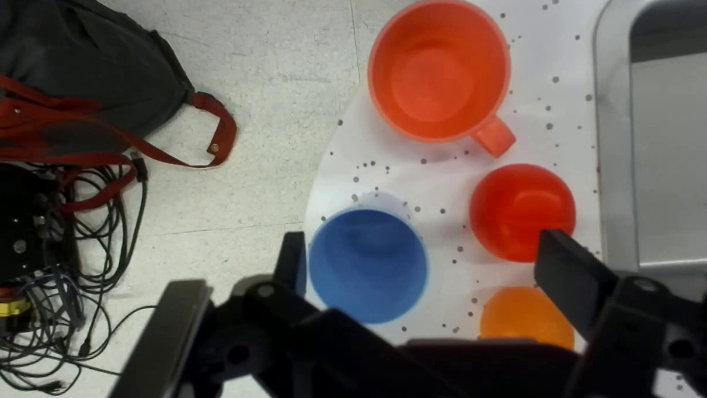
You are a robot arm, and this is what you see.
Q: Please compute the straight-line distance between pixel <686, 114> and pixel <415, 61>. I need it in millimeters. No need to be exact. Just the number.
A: 174
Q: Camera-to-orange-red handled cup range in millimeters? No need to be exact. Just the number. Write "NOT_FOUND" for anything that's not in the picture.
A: 212
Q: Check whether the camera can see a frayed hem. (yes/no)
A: no
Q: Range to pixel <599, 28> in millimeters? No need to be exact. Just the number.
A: 197
